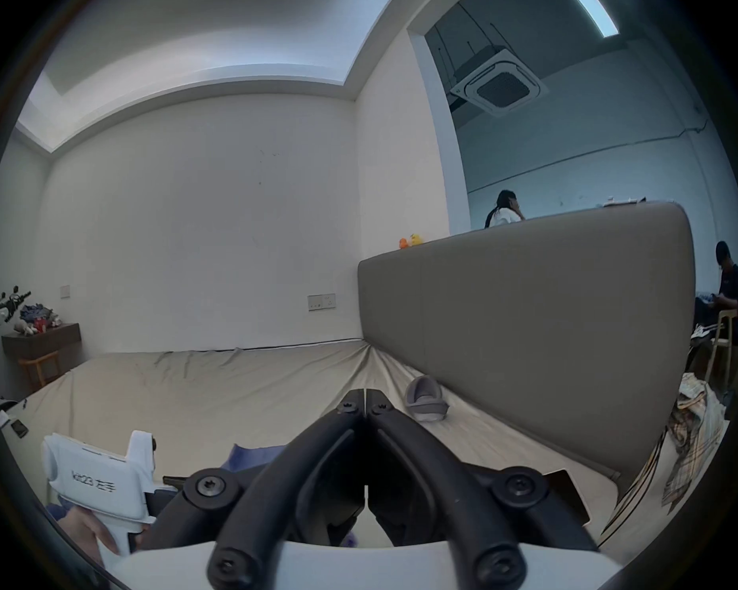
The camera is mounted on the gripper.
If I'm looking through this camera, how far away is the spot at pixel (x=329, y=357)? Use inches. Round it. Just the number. 43
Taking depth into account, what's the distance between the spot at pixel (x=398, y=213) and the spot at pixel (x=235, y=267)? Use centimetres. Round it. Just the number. 97
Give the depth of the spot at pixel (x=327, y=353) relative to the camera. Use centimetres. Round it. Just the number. 115
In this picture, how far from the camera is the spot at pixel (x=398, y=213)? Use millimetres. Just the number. 1031
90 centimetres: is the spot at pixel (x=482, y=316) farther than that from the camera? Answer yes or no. No
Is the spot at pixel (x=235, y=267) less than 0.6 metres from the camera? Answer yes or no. No
